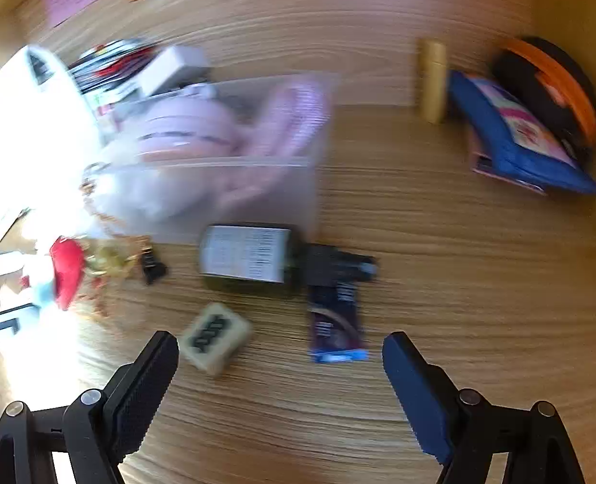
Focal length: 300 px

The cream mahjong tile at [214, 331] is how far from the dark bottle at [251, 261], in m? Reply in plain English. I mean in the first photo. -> Just about 0.04 metres.
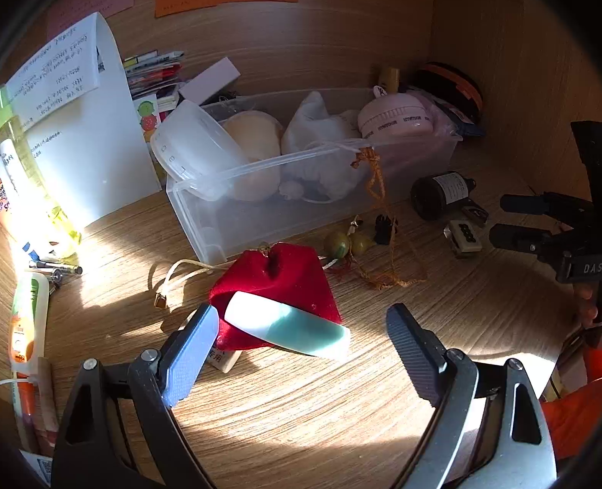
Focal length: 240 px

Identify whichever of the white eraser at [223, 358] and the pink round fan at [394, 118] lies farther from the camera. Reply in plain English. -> The pink round fan, it's more distant.
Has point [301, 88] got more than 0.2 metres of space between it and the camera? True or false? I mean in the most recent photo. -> True.
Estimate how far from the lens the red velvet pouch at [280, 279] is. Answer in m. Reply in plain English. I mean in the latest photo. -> Depth: 0.14 metres.
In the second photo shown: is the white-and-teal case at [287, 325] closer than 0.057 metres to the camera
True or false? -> False.
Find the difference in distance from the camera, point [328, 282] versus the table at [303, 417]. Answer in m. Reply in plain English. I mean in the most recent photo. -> Point [328, 282] is farther by 0.06 metres.
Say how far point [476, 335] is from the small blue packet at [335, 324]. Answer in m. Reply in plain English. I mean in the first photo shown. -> Somewhere around 0.08 metres.
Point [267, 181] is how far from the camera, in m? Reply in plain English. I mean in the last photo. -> It's roughly 0.13 metres from the lens.
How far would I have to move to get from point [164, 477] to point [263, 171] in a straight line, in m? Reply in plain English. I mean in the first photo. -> Somewhere around 0.16 metres.
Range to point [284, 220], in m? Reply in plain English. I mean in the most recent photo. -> 0.17 metres from the camera.
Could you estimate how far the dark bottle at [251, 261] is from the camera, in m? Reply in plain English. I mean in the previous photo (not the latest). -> The dark bottle at [251, 261] sits about 0.15 metres away.
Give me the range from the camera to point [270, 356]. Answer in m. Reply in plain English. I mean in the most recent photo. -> Somewhere near 0.13 metres.
